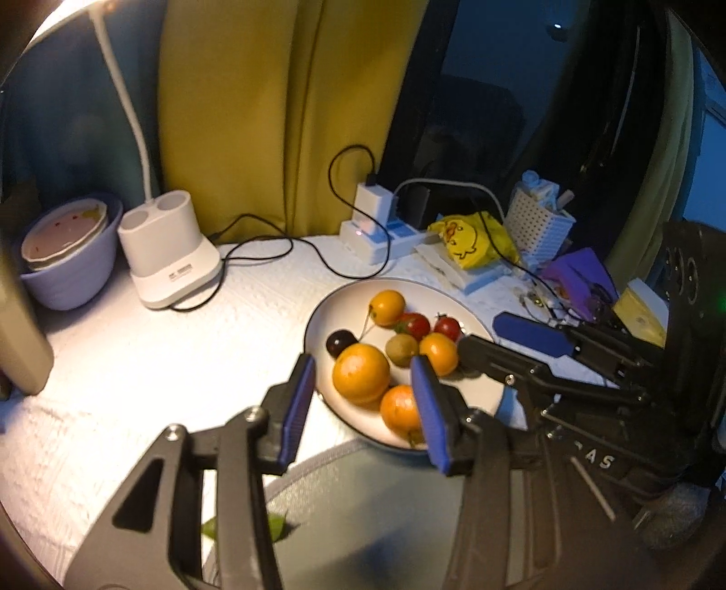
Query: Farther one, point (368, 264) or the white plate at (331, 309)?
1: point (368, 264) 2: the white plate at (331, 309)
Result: 1
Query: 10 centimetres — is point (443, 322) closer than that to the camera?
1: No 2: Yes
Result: 1
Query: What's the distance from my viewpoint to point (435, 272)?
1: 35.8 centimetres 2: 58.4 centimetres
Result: 1
